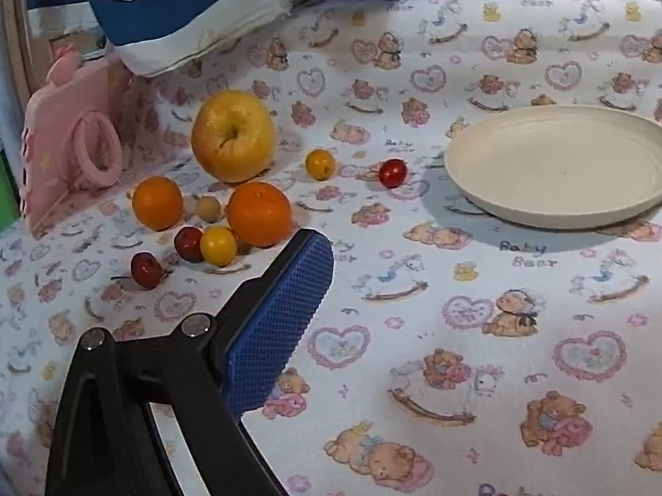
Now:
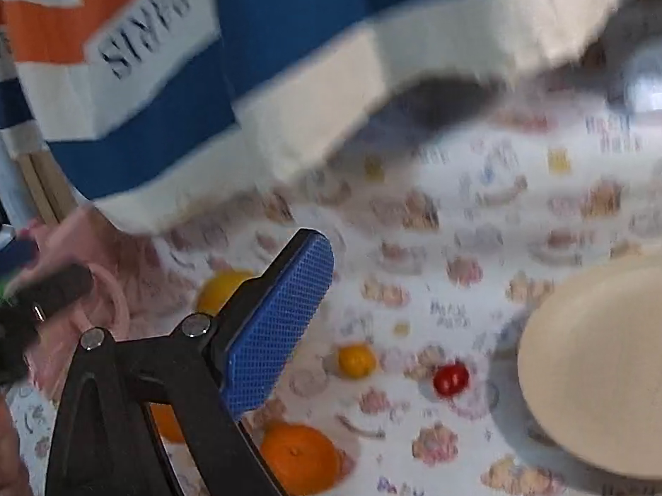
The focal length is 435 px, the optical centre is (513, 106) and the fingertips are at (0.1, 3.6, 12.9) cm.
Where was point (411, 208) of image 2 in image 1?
[382, 48]
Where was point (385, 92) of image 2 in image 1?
out of view
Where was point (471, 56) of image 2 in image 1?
out of view
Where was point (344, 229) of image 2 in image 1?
[326, 69]
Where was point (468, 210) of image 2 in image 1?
[423, 49]
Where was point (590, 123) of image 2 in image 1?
out of view
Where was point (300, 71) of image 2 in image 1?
out of view
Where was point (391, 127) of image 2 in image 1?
out of view
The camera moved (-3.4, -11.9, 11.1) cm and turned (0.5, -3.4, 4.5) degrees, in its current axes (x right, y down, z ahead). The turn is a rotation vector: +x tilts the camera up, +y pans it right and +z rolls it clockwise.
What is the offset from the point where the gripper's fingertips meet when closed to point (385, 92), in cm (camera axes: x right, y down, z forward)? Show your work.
In image 1: out of view, so can't triangulate
Depth by eye ≈ 24.7 cm
Right of the camera ≈ -7.5 cm
Down from the camera ≈ -0.9 cm
Offset = (right, down, depth) − fingertips = (-7.5, -0.9, 24.7) − (0.1, 3.6, 12.9) = (-7.6, -4.5, 11.8) cm
If I closed now, would that point be between the fingertips? no
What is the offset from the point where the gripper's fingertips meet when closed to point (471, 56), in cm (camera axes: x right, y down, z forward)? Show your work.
In image 1: out of view, so can't triangulate
Depth by eye ≈ 22.3 cm
Right of the camera = (x − centre x) × depth ÷ focal length = (471 − 513) × 22.3 ÷ 435 = -2.2 cm
Down from the camera = (y − centre y) × depth ÷ focal length = (56 − 106) × 22.3 ÷ 435 = -2.6 cm
Offset = (right, down, depth) − fingertips = (-2.2, -2.6, 22.3) − (0.1, 3.6, 12.9) = (-2.3, -6.2, 9.4) cm
If I closed now, would that point be between the fingertips? no
